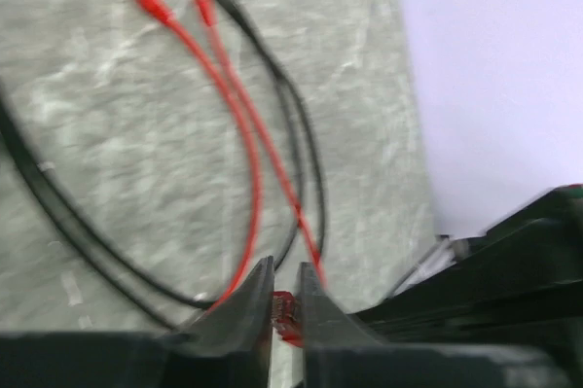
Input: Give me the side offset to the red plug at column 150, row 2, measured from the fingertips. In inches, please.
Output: 4.3 inches to the left
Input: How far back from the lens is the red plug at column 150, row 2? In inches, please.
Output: 10.9 inches
